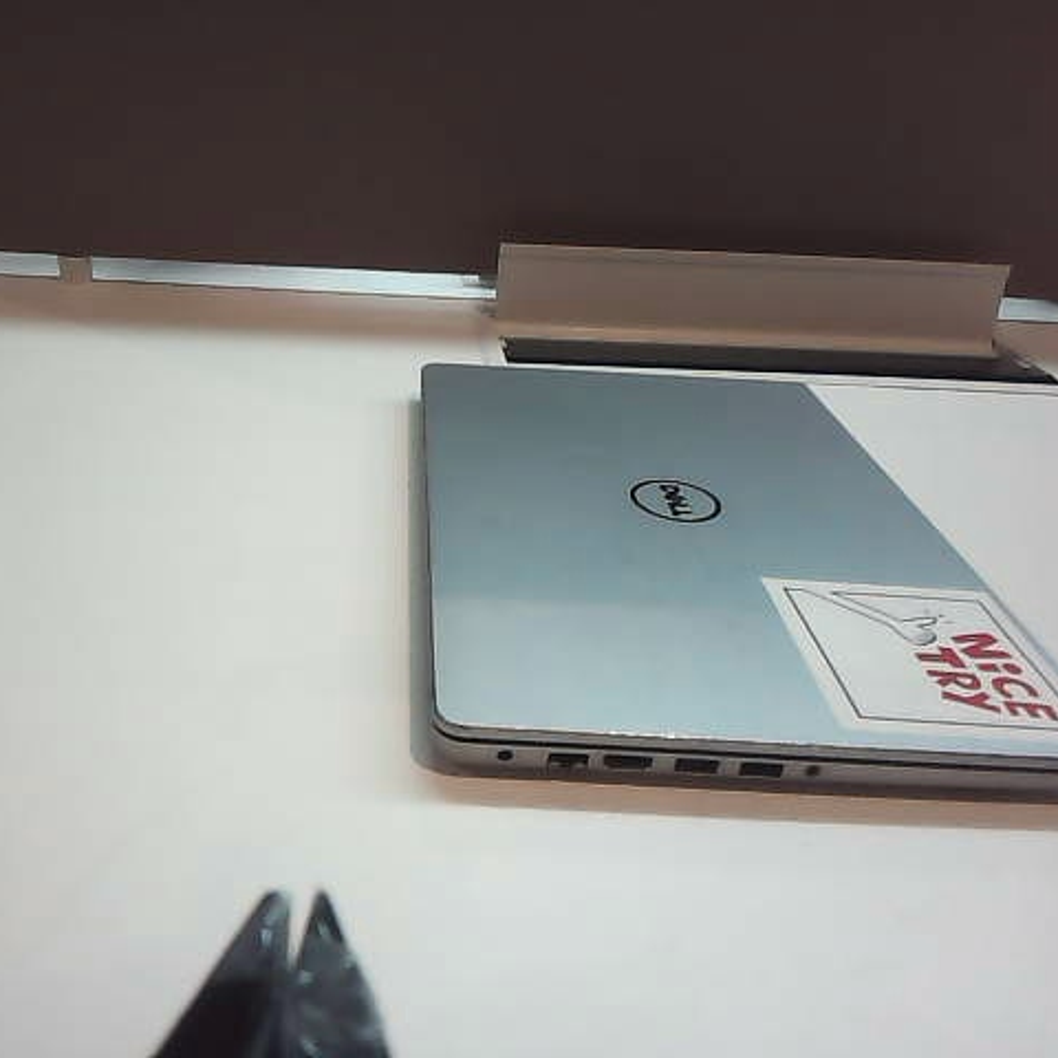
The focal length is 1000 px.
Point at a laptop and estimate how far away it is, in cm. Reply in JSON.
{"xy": [686, 583], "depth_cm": 39.5}
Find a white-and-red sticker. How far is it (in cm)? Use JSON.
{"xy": [940, 660], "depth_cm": 35.9}
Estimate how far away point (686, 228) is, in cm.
73.5
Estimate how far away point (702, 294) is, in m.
0.735
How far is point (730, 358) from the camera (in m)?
0.703
